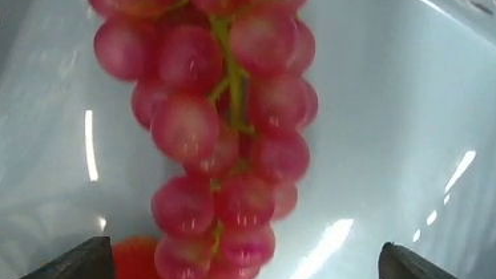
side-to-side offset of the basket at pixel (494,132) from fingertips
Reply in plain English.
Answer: 8.6 cm right, more or less.
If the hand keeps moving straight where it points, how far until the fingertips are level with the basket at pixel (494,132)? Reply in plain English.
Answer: Roughly 5.0 cm ahead of the tips.
